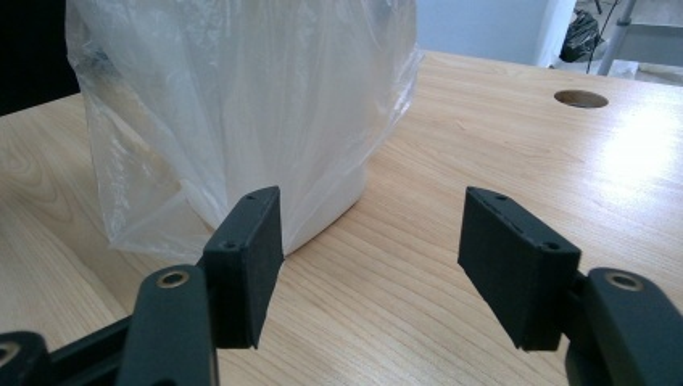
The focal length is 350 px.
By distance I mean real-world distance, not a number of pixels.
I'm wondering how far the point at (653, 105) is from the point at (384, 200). 31.0 centimeters.
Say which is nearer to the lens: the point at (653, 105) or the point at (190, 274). The point at (190, 274).
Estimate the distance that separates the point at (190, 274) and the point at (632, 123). 40.2 centimeters.
